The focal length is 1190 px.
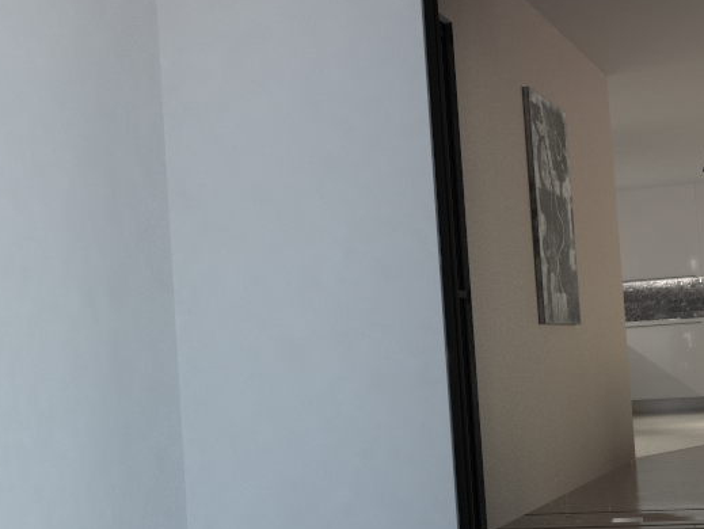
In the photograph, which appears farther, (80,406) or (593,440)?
(593,440)

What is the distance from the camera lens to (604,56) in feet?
24.1

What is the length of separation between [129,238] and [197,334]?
378mm

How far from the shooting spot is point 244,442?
3.30 metres

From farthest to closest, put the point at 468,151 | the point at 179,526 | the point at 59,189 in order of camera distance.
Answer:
the point at 468,151 → the point at 179,526 → the point at 59,189

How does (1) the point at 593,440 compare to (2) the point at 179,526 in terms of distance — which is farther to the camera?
(1) the point at 593,440

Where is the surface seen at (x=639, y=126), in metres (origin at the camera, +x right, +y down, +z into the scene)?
(2.33, -1.11, 9.73)

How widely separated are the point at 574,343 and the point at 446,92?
204 centimetres

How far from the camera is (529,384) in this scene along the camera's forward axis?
5544 millimetres

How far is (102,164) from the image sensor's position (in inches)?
119

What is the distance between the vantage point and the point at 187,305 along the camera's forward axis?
11.0 ft

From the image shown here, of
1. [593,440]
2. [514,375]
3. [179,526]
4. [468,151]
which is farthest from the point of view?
[593,440]

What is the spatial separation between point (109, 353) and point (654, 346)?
10.8m

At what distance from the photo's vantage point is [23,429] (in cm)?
253

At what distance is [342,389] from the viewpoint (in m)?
3.24

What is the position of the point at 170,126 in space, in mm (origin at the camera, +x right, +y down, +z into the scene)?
(-517, -391, 3416)

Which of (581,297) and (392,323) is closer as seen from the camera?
(392,323)

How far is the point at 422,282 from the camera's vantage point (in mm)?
3201

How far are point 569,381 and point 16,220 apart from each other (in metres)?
4.16

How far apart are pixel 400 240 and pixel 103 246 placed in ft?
2.59

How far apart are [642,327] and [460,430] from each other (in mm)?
10280

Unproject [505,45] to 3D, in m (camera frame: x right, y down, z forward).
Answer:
(0.72, -1.03, 5.68)

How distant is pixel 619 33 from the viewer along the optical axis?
6.85 meters
